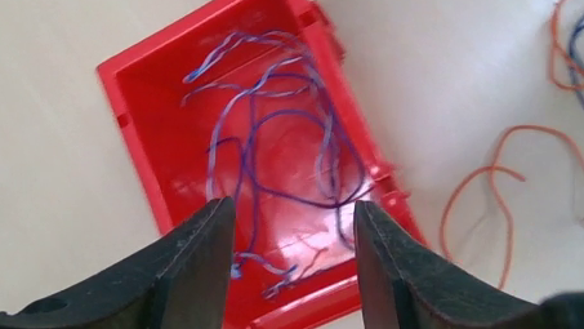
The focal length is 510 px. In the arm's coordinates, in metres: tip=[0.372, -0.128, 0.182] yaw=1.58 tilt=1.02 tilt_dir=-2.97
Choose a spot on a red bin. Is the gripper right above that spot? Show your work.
Red bin: at (134, 114)
Going straight down, the gripper lands at: (372, 208)
Offset right in the picture ~ -0.114 m
Offset up in the picture ~ 0.051 m
Picture right, in the arm's axes = (cos(yaw), sin(yaw)) = (cos(1.58), sin(1.58)) = (-0.009, 1.000)
Picture up, in the arm's axes = (-sin(yaw), cos(yaw)) = (-1.000, -0.009)
Move = offset right * picture right + offset up * picture up = -0.114 * (-0.009, 1.000) + 0.051 * (-1.000, -0.009) = (-0.050, -0.114) m
New position = tip + move = (0.372, -0.128) + (-0.050, -0.114) = (0.322, -0.242) m
Length of the move = sqrt((-0.050)**2 + (-0.114)**2) = 0.124 m
Lined up (within 0.02 m)? 0.124 >= 0.02, so no
